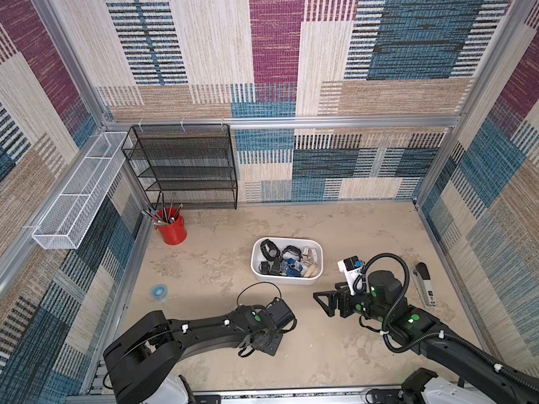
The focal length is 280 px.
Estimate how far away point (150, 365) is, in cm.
43.5
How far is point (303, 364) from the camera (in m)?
0.83
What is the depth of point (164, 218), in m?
1.07
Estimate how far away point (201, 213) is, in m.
1.21
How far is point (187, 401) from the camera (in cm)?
63.2
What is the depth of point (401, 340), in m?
0.59
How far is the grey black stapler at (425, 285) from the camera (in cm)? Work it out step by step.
Opposite edges: (417, 264), (433, 306)
True size ≈ 14.4 cm
Apparent size = √((433 - 417)² + (306 - 264)²) = 45 px
Depth = focal length × true size / apparent size = 280 × 14.4 / 45 = 89.6 cm
